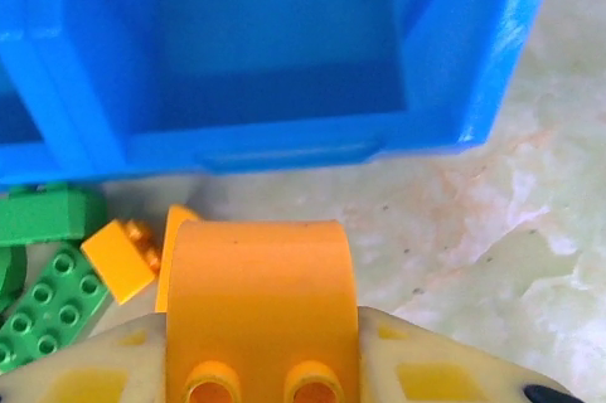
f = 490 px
Query: The yellow lego at pixel (x=120, y=251) is the destination. Which way should the orange lego at pixel (x=255, y=285) be pushed: left or right?
Result: left
Query: The blue tray at pixel (x=78, y=10) stays put; if you carried the orange lego at pixel (x=255, y=285) there, would you move it right or left across the image?
Result: left
Query: The green brick at pixel (x=53, y=213) is fixed in place; which horizontal direction should the orange lego at pixel (x=255, y=285) be shifted to reach it?
Result: left
Query: is the yellow lego at pixel (x=120, y=251) too wide for a gripper opening of 4 centimetres? Yes or no?
Result: no
Query: Which direction in the image, down or up, should the blue tray at pixel (x=78, y=10) be moved toward the yellow lego at pixel (x=120, y=251)?
Result: down
Query: If a person carried the orange lego at pixel (x=255, y=285) to the yellow lego at pixel (x=120, y=251), would they be moving it farther from the camera or closer to the camera?
Result: farther
